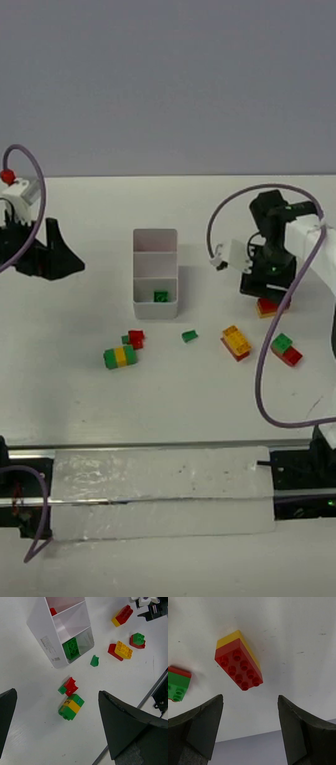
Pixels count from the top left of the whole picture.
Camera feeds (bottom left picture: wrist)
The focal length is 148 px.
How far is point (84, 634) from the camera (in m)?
0.364
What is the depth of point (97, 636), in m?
0.458
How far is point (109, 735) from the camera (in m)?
0.117
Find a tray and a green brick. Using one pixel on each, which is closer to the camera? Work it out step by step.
Tray: pixel (41, 632), depth ~ 32.6 cm
Green brick: pixel (71, 648), depth ~ 37.3 cm
Comparison: 32.6 < 37.3
Closer to the camera: tray
